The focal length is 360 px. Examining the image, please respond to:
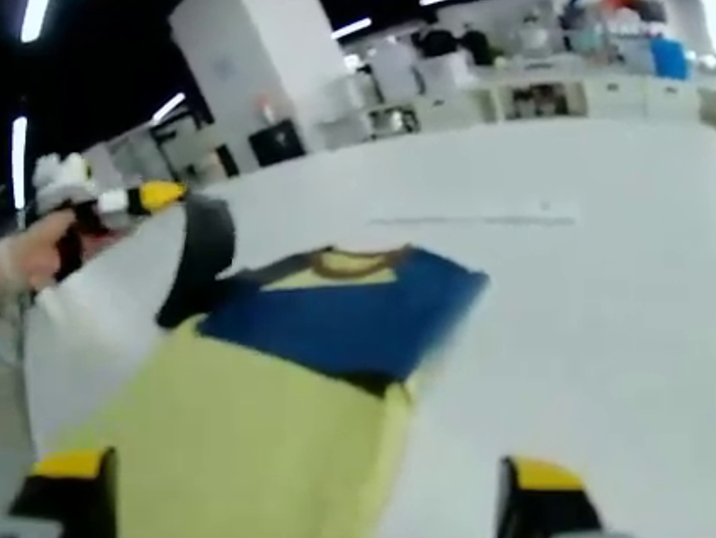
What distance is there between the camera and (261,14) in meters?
2.316

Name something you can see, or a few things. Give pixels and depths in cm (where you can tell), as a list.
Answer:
- white table [625,293]
- garment [269,445]: 23.6 cm

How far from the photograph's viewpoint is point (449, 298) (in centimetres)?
31.7

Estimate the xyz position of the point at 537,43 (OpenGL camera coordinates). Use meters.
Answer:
(2.982, 3.554, -4.254)

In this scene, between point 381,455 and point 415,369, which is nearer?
point 381,455

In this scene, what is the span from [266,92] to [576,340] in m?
3.007

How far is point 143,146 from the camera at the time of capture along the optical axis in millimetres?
5218

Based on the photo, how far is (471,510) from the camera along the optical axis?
0.158 metres

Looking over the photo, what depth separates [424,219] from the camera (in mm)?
499

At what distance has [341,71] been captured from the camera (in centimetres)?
306.4

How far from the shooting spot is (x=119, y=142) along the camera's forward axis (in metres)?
4.855

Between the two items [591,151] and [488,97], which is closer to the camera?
[591,151]

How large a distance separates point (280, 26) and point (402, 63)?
1192mm

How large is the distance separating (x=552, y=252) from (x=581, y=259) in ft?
0.113

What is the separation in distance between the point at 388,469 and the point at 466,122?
7.810ft

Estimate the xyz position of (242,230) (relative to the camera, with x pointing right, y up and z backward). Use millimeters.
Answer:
(-255, 87, -763)

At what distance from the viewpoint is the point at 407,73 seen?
2.176 metres

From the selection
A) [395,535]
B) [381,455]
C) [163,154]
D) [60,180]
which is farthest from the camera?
[163,154]
